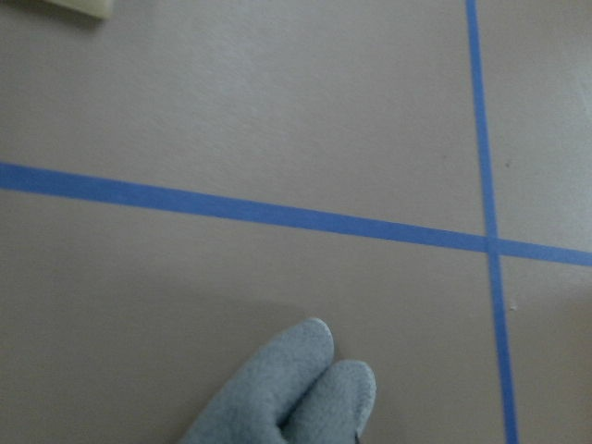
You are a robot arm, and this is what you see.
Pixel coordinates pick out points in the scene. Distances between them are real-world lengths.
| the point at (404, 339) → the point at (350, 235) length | 6.0 centimeters. |
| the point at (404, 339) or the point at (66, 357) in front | The point at (66, 357). |
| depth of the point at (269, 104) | 21.6 centimeters. |
